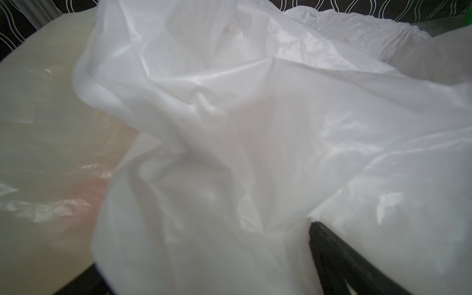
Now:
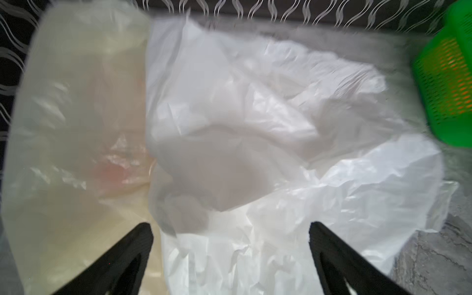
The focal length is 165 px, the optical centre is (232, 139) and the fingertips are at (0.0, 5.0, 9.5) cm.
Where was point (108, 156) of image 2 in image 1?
[85, 166]
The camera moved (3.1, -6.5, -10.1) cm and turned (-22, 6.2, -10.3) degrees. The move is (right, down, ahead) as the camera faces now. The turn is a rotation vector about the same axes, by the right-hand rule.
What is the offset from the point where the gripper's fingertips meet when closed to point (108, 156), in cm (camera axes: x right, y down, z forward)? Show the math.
Match in image 1: (85, 166)
Lens distortion: small
With the camera's turn undone = (85, 166) rotated by (22, -6.2, 10.3) degrees = (44, 68)
Shift in y = 68 - 156 = -88 px
Pixels from centre = 68 - 139 = -71 px
Depth = (focal length × move down - pixels from centre × move ahead) / shift = (165 × (-6.5) - (-71) × (-10.1)) / (-88) = (-1072.5 - 717.1) / (-88) = -1789.6 / (-88) = 20.3 cm
Right of the camera = (x - centre x) × depth / focal length = (108 - 232) × 20.3 / 165 = -15.3 cm
Down from the camera = (y - centre y) × depth / focal length = (156 - 139) × 20.3 / 165 = 2.1 cm
From the fingertips = (right, down, depth) - fingertips = (-15.3, 2.1, 20.3) - (0.0, 5.0, 9.5) = (-15.3, -2.9, 10.8) cm
Between the fingers? no
